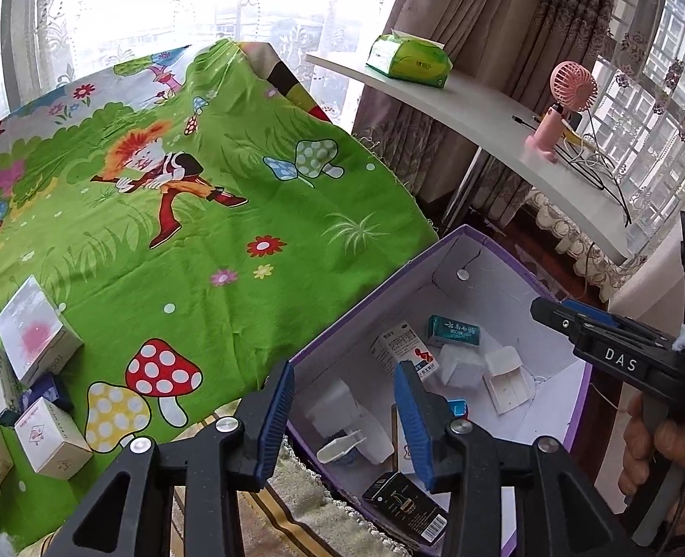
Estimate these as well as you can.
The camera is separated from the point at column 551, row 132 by 14.8 inches.
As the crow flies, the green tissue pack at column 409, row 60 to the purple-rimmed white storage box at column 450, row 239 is 13.8 inches.
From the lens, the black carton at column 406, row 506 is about 8.4 inches away.
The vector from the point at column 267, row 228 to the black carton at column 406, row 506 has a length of 11.8 inches.
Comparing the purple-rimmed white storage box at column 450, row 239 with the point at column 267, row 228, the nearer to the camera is the point at column 267, row 228.
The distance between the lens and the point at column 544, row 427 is 10.5 inches.
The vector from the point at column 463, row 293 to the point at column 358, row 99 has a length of 28.9 inches.
